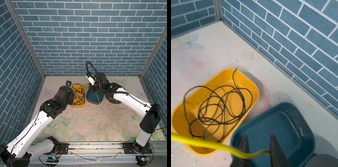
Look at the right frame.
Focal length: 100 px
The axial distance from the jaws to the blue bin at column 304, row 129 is 0.173 metres.
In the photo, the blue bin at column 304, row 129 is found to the right of the gripper.
